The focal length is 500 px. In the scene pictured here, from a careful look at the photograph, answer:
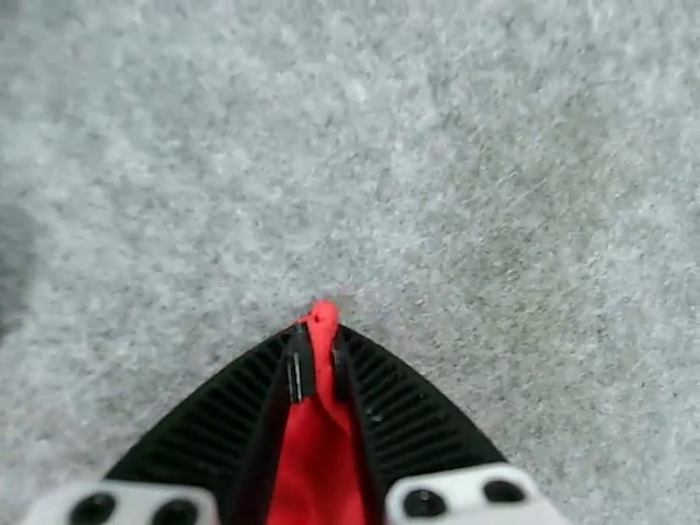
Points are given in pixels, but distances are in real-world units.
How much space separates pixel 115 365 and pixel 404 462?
0.237ft

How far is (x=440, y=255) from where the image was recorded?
131 millimetres

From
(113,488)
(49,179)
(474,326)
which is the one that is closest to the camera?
(113,488)

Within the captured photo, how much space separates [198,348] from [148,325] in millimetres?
13

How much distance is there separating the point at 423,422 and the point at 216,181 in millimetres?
69

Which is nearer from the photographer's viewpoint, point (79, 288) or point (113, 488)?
point (113, 488)

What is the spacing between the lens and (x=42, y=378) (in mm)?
116

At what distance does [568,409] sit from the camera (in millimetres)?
150

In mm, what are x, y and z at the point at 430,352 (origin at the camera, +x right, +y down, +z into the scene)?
(25, 26, 135)

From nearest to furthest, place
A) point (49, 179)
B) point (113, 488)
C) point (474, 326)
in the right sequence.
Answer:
point (113, 488) → point (49, 179) → point (474, 326)

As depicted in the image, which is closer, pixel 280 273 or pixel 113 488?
pixel 113 488

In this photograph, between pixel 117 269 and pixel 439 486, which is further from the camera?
pixel 117 269

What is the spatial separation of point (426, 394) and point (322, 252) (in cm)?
4.3

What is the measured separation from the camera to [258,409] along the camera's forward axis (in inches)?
3.88

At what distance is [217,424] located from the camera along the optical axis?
92mm

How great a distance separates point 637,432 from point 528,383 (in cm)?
4.5

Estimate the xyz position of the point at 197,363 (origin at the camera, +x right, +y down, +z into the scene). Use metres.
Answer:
(-0.034, 0.026, 0.121)

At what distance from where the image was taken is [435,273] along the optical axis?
0.132 meters

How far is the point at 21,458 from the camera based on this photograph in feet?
0.382

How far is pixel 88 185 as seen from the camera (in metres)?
0.109

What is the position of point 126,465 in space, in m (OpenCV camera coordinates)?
(-0.035, 0.035, 0.083)

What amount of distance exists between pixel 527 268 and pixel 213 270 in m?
0.084

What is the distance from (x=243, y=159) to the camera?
0.115 m
